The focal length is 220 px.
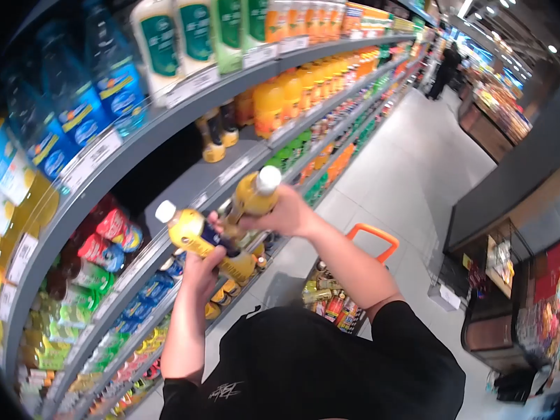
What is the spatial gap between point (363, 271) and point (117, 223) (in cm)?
47.1

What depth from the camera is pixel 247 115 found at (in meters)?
0.62

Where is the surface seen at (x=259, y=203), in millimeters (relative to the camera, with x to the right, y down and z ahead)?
(-30, -10, 310)

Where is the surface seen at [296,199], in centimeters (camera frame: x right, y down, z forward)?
(2.8, -1.8, 36.9)

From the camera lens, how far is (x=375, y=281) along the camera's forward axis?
379 mm

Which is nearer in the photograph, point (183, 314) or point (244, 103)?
point (183, 314)

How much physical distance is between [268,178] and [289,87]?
39.9 cm

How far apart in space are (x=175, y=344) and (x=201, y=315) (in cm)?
8.9

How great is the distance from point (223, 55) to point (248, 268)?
399 millimetres

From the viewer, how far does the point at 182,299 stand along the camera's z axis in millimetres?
347

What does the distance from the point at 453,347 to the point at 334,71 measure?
8.749 ft

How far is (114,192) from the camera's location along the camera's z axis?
353mm

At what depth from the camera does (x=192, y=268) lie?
347 millimetres

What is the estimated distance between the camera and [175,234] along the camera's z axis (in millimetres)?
300

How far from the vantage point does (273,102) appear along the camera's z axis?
0.52m

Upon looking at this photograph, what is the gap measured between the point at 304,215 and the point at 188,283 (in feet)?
0.80

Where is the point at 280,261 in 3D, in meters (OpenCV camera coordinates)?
(0.002, 0.397, 1.626)

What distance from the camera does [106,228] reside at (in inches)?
11.33

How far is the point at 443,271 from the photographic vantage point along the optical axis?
1.64 metres
